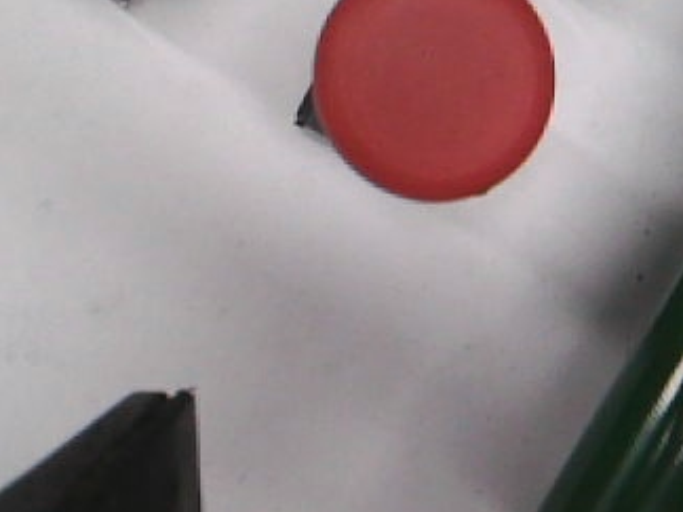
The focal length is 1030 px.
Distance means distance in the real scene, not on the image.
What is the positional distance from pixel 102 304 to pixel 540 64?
11.8cm

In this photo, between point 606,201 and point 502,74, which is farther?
point 606,201

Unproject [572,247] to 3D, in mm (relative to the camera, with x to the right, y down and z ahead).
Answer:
(54, -2, 237)

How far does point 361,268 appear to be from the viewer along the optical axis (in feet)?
0.775

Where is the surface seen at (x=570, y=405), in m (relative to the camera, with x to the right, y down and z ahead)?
(0.054, 0.035, 0.240)

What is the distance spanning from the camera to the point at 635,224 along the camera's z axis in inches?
9.33

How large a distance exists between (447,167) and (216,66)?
0.088m

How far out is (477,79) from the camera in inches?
6.32

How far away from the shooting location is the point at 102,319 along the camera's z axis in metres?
0.235

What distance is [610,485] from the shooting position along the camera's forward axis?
17.1 cm

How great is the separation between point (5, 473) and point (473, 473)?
0.334 feet

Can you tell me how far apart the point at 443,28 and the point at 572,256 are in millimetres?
93

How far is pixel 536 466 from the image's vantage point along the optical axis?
24.0 cm

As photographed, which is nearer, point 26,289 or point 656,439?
point 656,439

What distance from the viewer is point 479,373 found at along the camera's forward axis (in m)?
0.239

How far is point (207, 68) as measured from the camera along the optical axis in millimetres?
232

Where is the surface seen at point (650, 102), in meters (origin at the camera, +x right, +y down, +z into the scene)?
(0.072, -0.036, 0.235)

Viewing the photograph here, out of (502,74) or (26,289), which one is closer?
(502,74)

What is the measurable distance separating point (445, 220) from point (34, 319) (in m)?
0.092

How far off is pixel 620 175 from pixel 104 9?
121 millimetres

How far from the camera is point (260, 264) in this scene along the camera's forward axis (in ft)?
0.772
